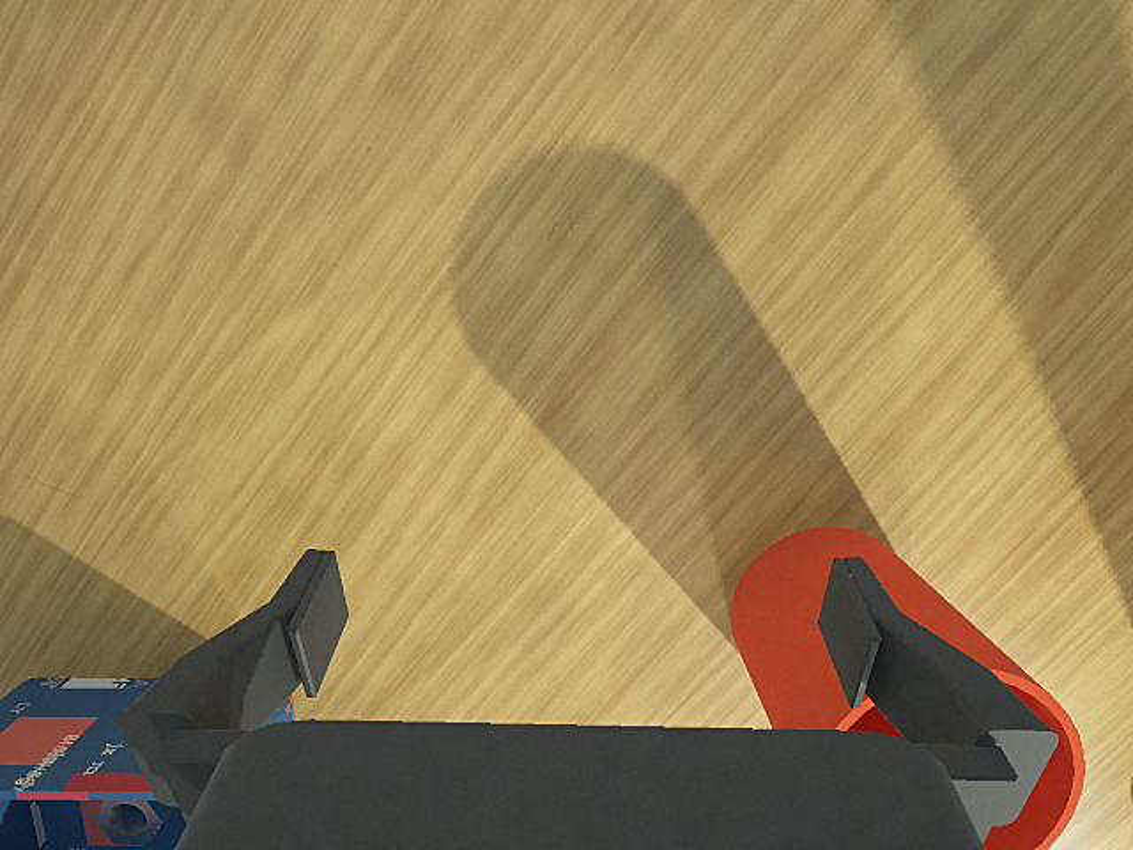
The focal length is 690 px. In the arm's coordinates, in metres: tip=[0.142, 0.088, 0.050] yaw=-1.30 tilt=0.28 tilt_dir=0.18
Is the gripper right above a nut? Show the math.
Nut: at (131, 820)
Spot straight below the gripper: (575, 439)
Gap right in the image ≈ -0.196 m
Gap up in the image ≈ -0.174 m
Image right, in the arm's axes = (cos(yaw), sin(yaw)) = (cos(-1.30), sin(-1.30)) = (0.267, -0.964)
Image up, in the arm's axes = (-sin(yaw), cos(yaw)) = (0.964, 0.267)
Move = gap right × image right + gap up × image up = -0.196 × (0.267, -0.964) + (-0.174) × (0.964, 0.267) = (-0.220, 0.142) m
Target = tip + move = (0.142, 0.088) + (-0.220, 0.142) = (-0.078, 0.230) m
Length of the move = √((-0.220)² + 0.142²) = 0.262 m
Lined up (within 0.02 m)? 0.262 ≥ 0.02, so no
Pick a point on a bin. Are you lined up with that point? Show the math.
Bin: at (73, 762)
Spot straight below the gripper: (575, 439)
Gap right in the image ≈ -0.182 m
Gap up in the image ≈ -0.108 m
Image right, in the arm's axes = (cos(yaw), sin(yaw)) = (cos(-1.30), sin(-1.30)) = (0.267, -0.964)
Image up, in the arm's axes = (-sin(yaw), cos(yaw)) = (0.964, 0.267)
Move = gap right × image right + gap up × image up = -0.182 × (0.267, -0.964) + (-0.108) × (0.964, 0.267) = (-0.153, 0.147) m
Target = tip + move = (0.142, 0.088) + (-0.153, 0.147) = (-0.011, 0.235) m
Length of the move = √((-0.153)² + 0.147²) = 0.212 m
Lined up (within 0.02 m)? 0.212 ≥ 0.02, so no
